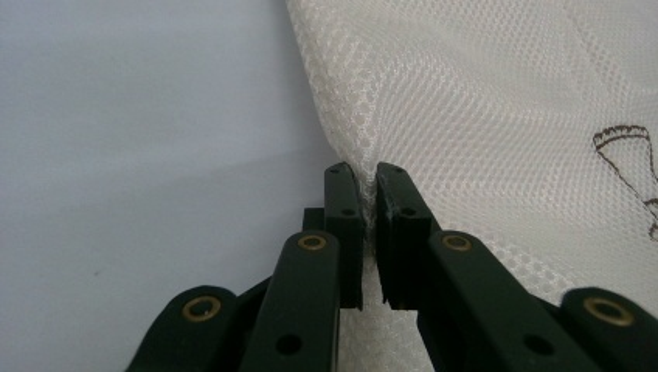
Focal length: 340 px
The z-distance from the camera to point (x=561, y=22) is 23.1 cm.
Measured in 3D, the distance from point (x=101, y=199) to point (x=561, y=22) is 29.3 cm.
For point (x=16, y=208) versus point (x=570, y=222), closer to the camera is point (x=16, y=208).
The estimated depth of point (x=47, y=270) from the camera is 11.6 cm.
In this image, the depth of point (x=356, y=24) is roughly 17.1 cm.
